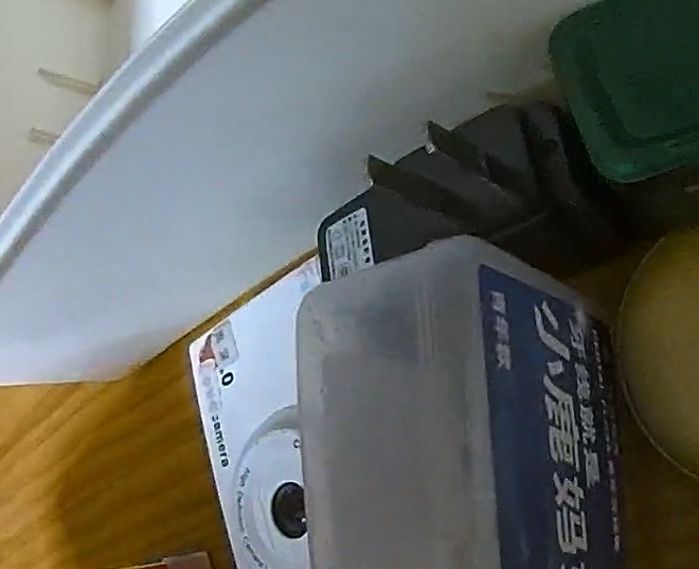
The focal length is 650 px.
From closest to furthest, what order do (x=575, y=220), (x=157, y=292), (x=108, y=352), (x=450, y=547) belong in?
1. (x=450, y=547)
2. (x=575, y=220)
3. (x=157, y=292)
4. (x=108, y=352)

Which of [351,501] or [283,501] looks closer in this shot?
[351,501]

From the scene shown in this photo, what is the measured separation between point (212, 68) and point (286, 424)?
0.078m

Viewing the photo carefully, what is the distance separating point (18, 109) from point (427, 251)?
23.4 centimetres

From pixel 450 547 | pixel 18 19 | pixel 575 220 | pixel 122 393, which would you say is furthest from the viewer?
pixel 18 19

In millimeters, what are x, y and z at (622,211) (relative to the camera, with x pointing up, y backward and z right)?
(14, -106, 46)

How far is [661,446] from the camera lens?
0.102m

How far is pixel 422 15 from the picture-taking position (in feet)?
0.326

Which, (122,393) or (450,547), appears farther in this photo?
(122,393)

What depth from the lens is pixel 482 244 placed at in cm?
9.2

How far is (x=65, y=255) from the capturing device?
13.5cm

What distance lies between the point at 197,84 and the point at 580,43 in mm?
61

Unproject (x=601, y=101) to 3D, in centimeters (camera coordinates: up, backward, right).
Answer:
(3.0, -9.3, 3.6)

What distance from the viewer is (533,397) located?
0.293ft

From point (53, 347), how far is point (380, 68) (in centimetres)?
12.2

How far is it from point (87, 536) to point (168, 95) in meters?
0.197

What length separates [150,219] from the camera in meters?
0.135

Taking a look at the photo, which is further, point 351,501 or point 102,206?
point 102,206

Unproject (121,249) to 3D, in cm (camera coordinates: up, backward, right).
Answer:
(1.0, -14.2, -5.1)

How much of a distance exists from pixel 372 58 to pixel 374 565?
0.080m

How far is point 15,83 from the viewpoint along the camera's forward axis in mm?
254

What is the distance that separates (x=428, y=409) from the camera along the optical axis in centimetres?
8.5

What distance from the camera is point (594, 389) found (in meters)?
0.106
